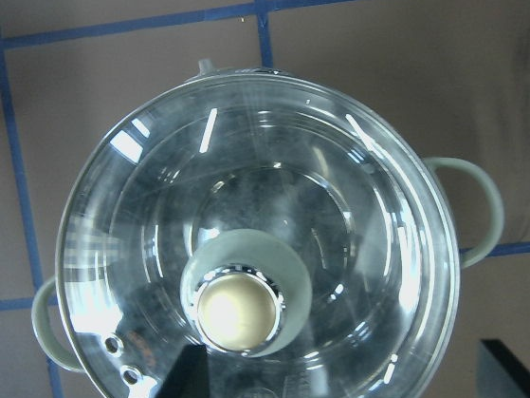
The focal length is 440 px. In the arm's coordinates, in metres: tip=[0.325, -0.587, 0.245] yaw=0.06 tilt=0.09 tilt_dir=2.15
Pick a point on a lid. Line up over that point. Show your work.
Lid: at (253, 218)
Where the gripper would land: (332, 259)
Gap right in the image ≈ -0.062 m
Gap up in the image ≈ 0.033 m
Image right, in the arm's axes = (cos(yaw), sin(yaw)) = (cos(0.06), sin(0.06)) = (0.998, 0.060)
Image up, in the arm's axes = (-sin(yaw), cos(yaw)) = (-0.060, 0.998)
Move = gap right × image right + gap up × image up = -0.062 × (0.998, 0.060) + 0.033 × (-0.060, 0.998) = (-0.064, 0.029) m
New position = tip + move = (0.325, -0.587) + (-0.064, 0.029) = (0.261, -0.558) m
Distance to move = √((-0.064)² + 0.029²) = 0.070 m
Lined up already (within 0.02 m)? 0.070 ≥ 0.02, so no
